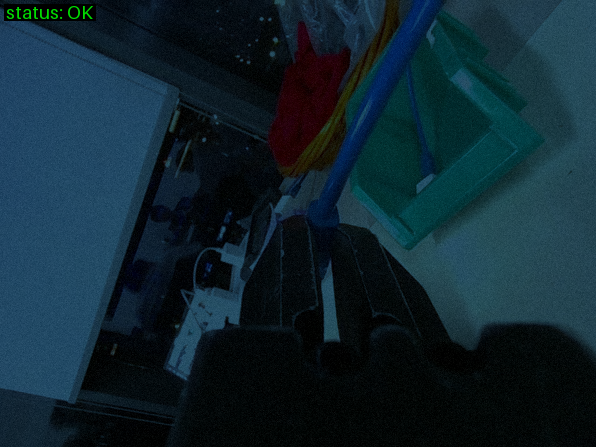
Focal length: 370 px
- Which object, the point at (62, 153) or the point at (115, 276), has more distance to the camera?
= point at (115, 276)
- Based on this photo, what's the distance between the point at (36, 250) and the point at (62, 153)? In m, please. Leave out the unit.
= 0.291
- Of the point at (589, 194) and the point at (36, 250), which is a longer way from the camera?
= point at (36, 250)
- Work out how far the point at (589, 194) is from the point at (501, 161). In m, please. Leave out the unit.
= 0.047
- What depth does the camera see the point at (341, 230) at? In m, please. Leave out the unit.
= 0.096
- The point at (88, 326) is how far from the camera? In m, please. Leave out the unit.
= 1.116
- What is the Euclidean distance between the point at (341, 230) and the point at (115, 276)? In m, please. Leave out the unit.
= 1.117
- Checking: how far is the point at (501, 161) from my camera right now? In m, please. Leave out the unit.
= 0.217
